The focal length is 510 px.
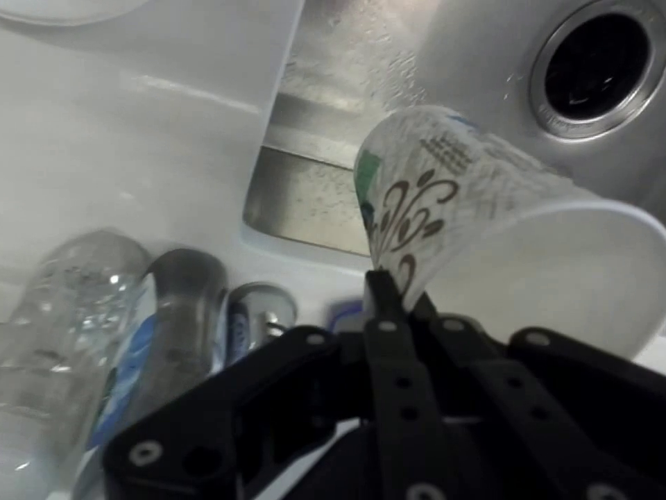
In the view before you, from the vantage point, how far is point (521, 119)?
1.501ft

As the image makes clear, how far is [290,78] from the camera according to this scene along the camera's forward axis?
0.406 meters

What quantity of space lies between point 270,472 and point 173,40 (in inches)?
7.62

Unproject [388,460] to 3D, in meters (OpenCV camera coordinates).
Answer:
(0.008, 0.031, 0.076)

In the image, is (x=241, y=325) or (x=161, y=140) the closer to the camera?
(x=161, y=140)

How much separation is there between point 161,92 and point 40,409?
6.04 inches

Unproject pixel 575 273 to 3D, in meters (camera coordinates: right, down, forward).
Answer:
(0.084, 0.008, 0.183)

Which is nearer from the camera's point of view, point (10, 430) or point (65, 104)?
point (10, 430)

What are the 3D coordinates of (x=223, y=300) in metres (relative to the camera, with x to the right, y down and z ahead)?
(-0.061, 0.028, 0.279)

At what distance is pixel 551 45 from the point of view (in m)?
0.425

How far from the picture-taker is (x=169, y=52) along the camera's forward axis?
0.228 m

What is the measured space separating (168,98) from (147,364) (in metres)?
0.125

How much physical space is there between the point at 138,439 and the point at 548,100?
460 millimetres

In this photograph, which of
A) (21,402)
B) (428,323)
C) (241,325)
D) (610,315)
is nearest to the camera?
(428,323)

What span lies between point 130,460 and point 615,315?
16.0 cm

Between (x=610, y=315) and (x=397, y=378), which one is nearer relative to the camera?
(x=397, y=378)

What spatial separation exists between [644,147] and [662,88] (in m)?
0.053

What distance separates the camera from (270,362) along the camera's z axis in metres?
0.110

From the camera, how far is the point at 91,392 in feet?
0.772

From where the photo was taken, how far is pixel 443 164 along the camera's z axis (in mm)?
167

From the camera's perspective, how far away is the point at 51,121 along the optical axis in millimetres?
237

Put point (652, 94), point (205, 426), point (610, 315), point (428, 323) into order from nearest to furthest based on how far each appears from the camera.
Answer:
1. point (205, 426)
2. point (428, 323)
3. point (610, 315)
4. point (652, 94)

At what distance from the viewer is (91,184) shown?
0.257 meters
